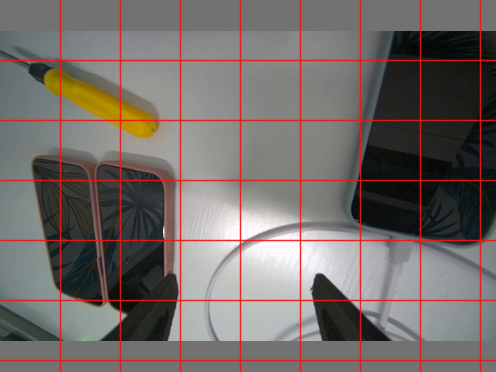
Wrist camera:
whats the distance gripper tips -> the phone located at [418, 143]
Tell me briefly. 12.0 centimeters in a straight line.
